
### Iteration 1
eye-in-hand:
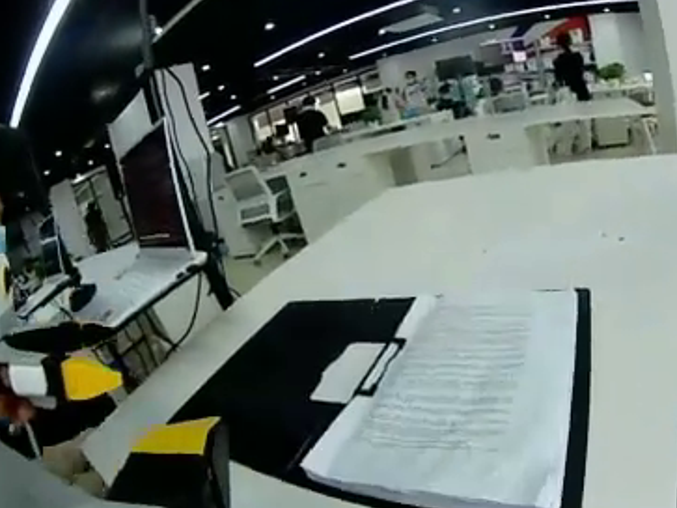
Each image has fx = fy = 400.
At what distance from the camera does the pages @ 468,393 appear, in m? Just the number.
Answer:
0.323

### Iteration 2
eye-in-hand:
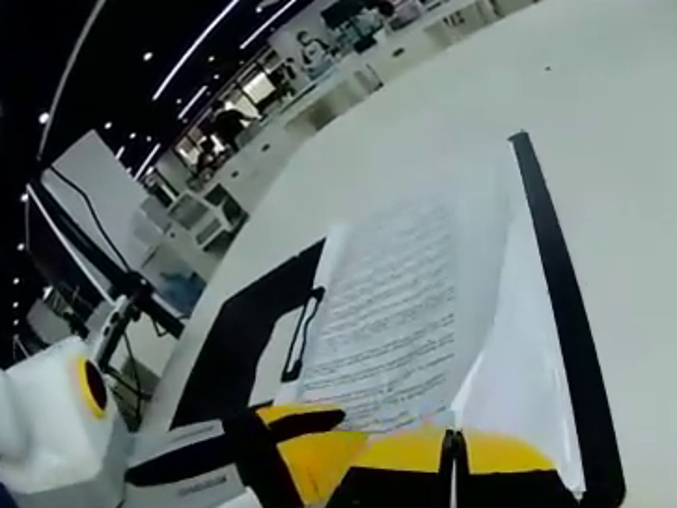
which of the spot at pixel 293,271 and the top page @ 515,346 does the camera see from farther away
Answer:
spot at pixel 293,271
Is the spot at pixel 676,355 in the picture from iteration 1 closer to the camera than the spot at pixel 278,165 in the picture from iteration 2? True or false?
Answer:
True.

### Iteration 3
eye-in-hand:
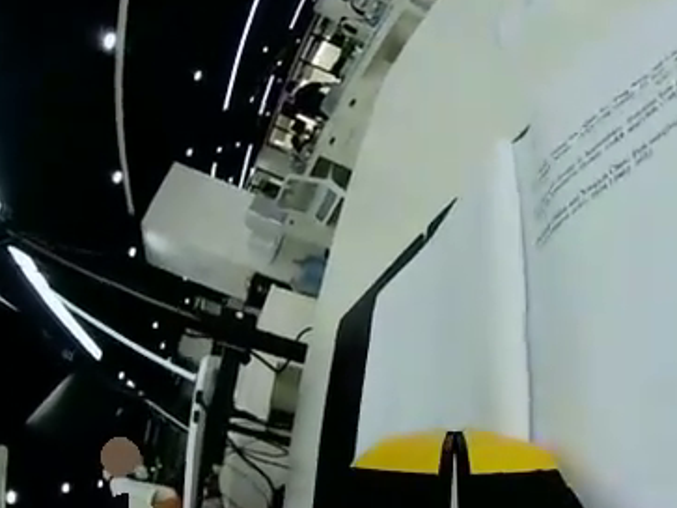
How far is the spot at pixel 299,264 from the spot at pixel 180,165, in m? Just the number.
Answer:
2.166

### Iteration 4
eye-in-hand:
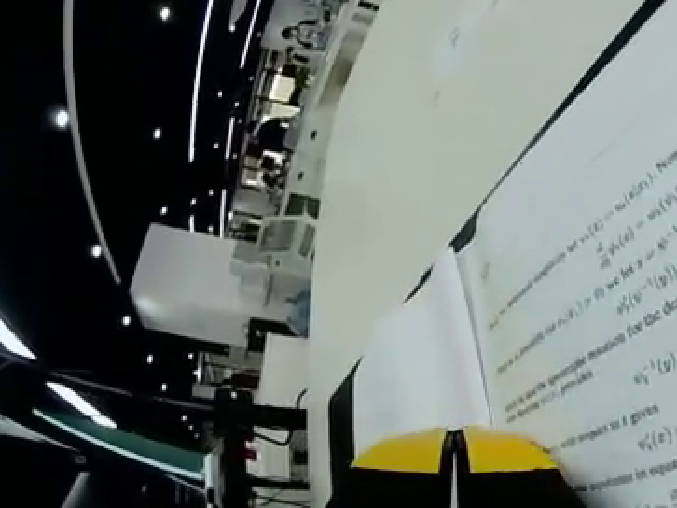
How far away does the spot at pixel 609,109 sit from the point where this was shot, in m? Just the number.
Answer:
0.078
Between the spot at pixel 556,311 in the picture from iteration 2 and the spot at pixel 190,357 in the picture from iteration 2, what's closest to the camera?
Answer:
spot at pixel 556,311 in the picture from iteration 2

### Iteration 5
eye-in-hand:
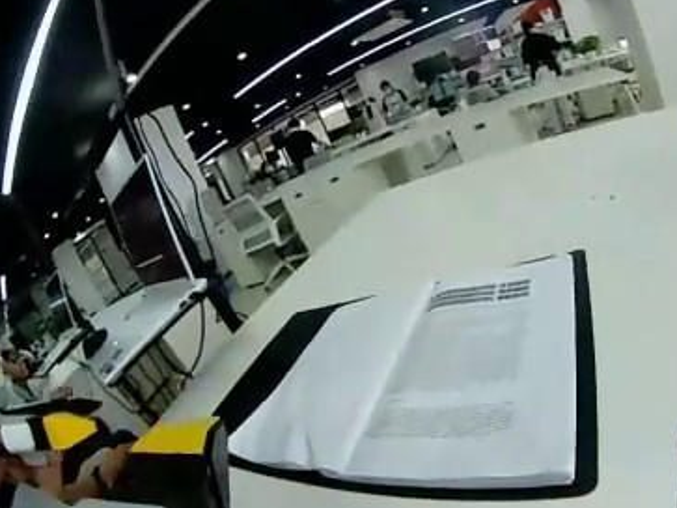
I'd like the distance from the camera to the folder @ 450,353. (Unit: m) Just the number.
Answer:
0.359
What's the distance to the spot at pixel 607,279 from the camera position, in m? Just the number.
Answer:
0.336
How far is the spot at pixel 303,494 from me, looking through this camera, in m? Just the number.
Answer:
0.305
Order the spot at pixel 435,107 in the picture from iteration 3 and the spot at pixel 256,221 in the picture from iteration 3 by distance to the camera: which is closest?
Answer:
spot at pixel 435,107 in the picture from iteration 3
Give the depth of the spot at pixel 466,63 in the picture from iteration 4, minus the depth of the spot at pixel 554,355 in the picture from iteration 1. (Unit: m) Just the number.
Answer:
-0.117
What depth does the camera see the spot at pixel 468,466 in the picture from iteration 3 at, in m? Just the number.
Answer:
0.082
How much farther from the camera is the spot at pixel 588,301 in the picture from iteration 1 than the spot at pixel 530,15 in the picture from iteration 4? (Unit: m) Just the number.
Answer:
0.245
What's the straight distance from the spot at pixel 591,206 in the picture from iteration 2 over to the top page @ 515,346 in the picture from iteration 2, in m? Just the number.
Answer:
0.111
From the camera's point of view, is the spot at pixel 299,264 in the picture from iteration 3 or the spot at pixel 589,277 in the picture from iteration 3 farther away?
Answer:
spot at pixel 299,264 in the picture from iteration 3
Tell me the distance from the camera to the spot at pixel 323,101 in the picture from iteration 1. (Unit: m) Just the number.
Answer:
5.784
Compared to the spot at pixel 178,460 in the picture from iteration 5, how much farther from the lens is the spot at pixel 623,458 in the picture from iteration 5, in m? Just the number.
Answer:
0.094
